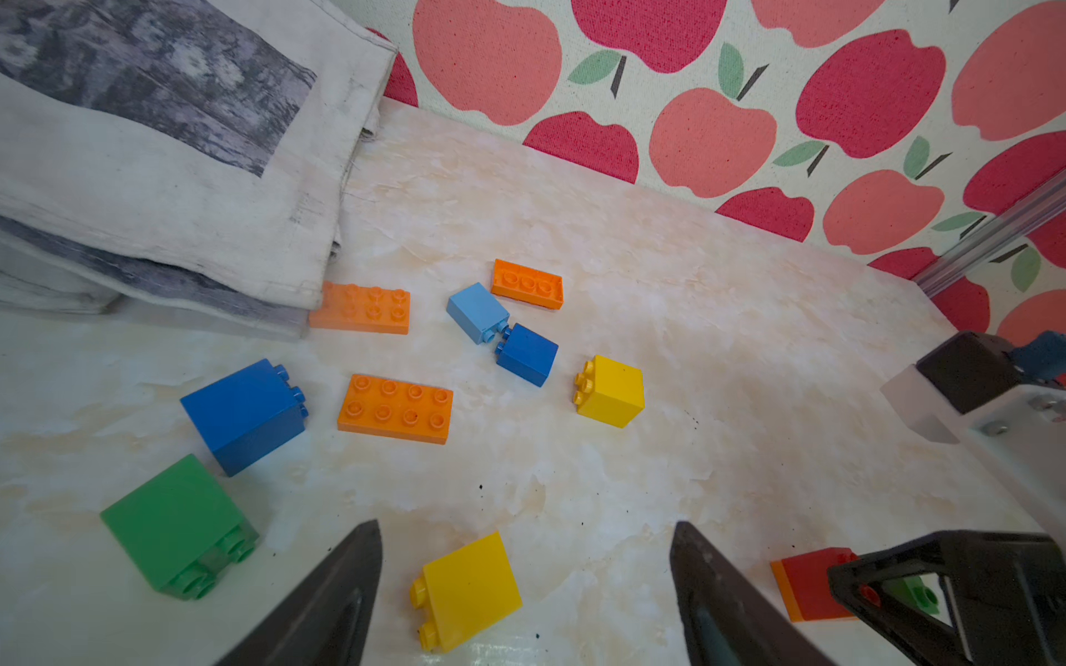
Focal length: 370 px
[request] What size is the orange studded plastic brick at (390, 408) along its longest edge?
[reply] I'd guess 6.2cm.
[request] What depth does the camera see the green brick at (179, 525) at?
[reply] Estimated at 15.0cm.
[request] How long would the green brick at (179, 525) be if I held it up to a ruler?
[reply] Around 4.8cm, longest side.
